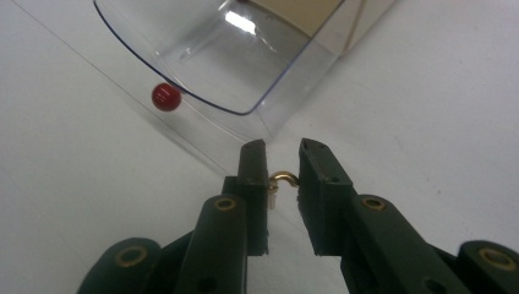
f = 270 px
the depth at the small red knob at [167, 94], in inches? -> 6.1 inches
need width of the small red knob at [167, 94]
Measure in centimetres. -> 1.6 centimetres
